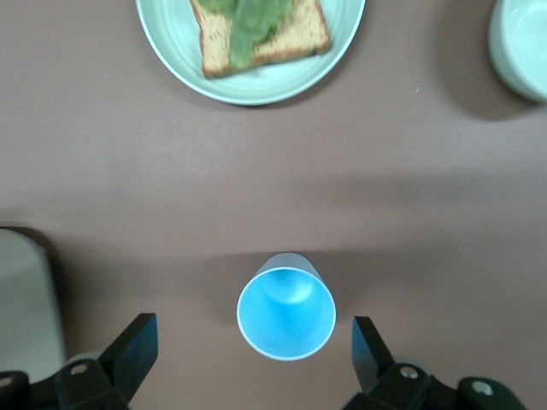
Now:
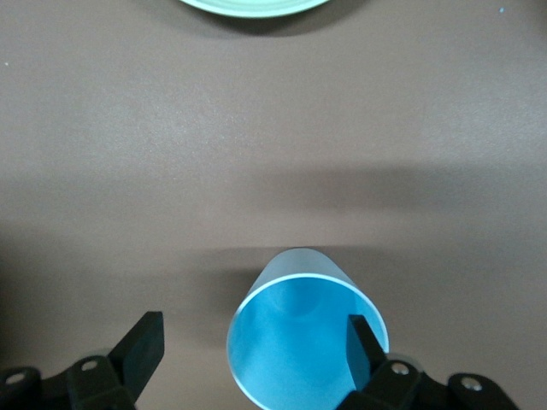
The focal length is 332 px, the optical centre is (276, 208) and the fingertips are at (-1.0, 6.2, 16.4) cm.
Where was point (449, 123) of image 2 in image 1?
[389, 161]
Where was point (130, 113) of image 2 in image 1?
[168, 161]
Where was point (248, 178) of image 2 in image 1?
[249, 204]
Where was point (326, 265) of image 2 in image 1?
[302, 262]
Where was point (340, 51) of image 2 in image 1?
[311, 120]
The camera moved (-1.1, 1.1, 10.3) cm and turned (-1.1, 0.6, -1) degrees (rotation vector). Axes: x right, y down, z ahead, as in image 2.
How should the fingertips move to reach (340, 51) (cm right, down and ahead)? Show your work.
Same point in image 1: (311, 120)
Lens distortion: small
Corrected for the turn = (311, 120) rotated by (1.1, -0.6, 1) degrees = (309, 114)
Parallax in y = 114 - 51 = 63 px
Pixels from centre = 114 - 208 = -94 px
Depth = (focal length · move down - pixels from centre · move ahead) / parallax = (332 · 1.1 - (-94) · 10.3) / 63 = (365.2 - (-968.2)) / 63 = 1333.4 / 63 = 21.2 cm
Right of the camera = (x - centre x) · depth / focal length = (340 - 276) · 21.2 / 332 = 4.1 cm
Down from the camera = (y - centre y) · depth / focal length = (51 - 208) · 21.2 / 332 = -10.0 cm
Offset = (right, down, depth) - fingertips = (4.1, -10.0, 21.2) - (-1.0, 6.2, 16.4) = (5.1, -16.2, 4.8) cm
Between the fingers? no
